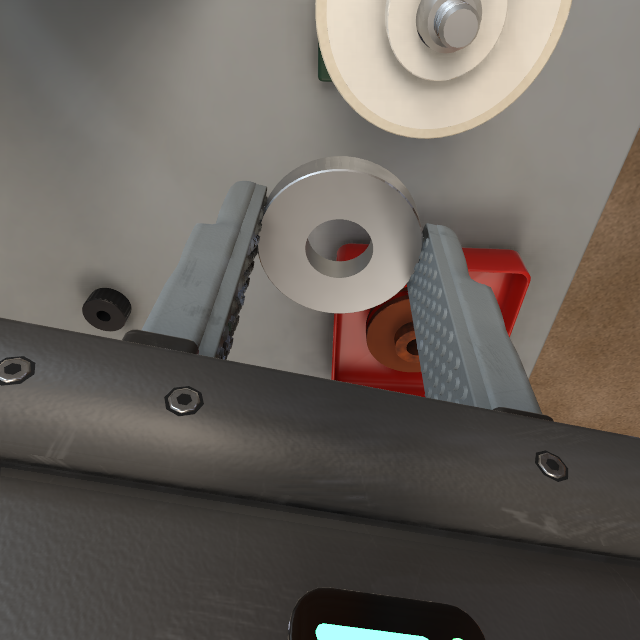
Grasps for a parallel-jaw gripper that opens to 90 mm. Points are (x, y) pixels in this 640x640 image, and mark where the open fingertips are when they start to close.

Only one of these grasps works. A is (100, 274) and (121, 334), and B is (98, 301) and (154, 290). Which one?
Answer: A

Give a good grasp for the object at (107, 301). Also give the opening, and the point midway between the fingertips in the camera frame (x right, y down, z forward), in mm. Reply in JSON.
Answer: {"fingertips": [[77, 289], [140, 322]], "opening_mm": 61, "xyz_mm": [-195, -13, 441]}

